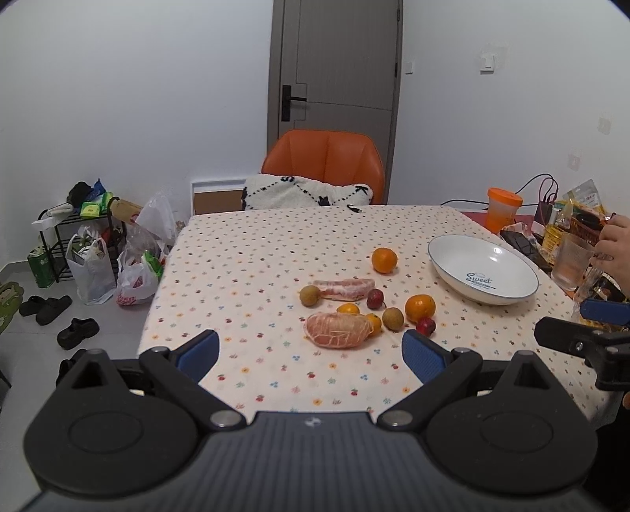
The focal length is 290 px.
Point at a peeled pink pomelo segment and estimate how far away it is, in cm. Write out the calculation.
Position in the image: (327, 329)
Endpoints: (304, 329), (370, 331)
Span in the image = sqrt((370 - 304)^2 + (331 - 329)^2) = 66 px
Actual span ≈ 7.1 cm
Depth = focal length * actual span / span in the image = 290 * 7.1 / 66 = 31.2 cm
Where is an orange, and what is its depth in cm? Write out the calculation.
Position in the image: (384, 258)
Endpoints: (371, 260), (397, 260)
Span in the image = 397 - 371 = 26 px
Actual span ≈ 4.1 cm
Depth = focal length * actual span / span in the image = 290 * 4.1 / 26 = 45.7 cm
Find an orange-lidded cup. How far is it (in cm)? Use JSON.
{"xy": [504, 205], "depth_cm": 61.0}
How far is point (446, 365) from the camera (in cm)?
9.6
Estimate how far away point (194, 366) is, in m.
0.110
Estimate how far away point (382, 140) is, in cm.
187.7
